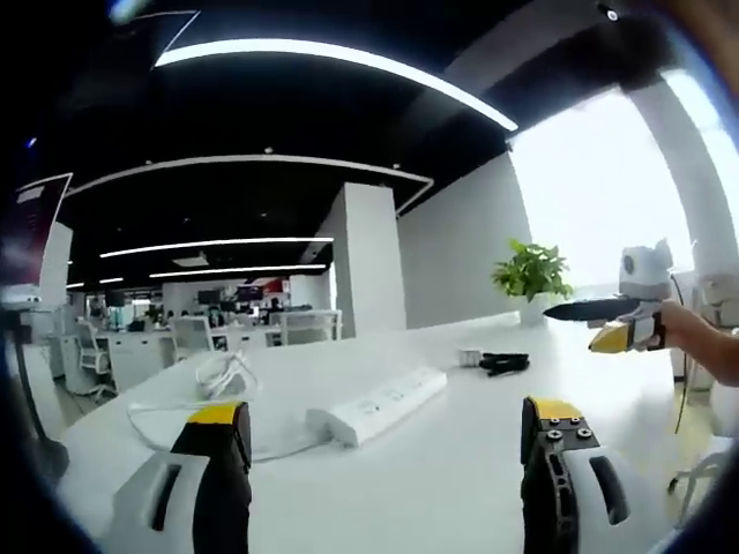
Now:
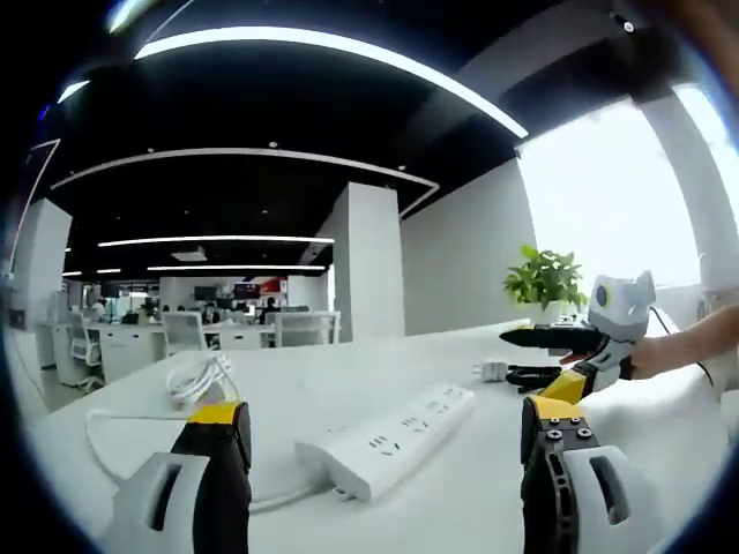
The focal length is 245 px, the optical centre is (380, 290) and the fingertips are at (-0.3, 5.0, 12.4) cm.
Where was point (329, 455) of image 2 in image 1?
[331, 413]
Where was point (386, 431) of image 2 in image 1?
[372, 398]
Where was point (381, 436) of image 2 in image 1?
[368, 402]
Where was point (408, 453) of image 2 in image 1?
[388, 412]
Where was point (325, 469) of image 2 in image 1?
[327, 426]
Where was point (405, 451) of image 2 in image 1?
[386, 411]
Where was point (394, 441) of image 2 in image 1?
[376, 404]
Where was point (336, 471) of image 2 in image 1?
[335, 425]
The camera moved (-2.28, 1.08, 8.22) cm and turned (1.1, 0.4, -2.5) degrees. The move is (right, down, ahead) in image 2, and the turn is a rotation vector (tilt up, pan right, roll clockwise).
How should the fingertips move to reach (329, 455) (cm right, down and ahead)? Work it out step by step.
Match in image 1: (331, 413)
Lens distortion: too large to triangulate
Depth ≈ 14.8 cm
Right of the camera ≈ -3.8 cm
Down from the camera ≈ 12.1 cm
Offset = (right, down, depth) - fingertips = (-3.8, 12.1, 14.8) - (-0.3, 5.0, 12.4) = (-3.5, 7.1, 2.4) cm
Between the fingers? no
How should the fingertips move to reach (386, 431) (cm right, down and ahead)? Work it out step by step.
Match in image 1: (372, 398)
Lens distortion: too large to triangulate
Depth ≈ 19.1 cm
Right of the camera ≈ 0.5 cm
Down from the camera ≈ 12.4 cm
Offset = (right, down, depth) - fingertips = (0.5, 12.4, 19.1) - (-0.3, 5.0, 12.4) = (0.8, 7.4, 6.7) cm
Between the fingers? no
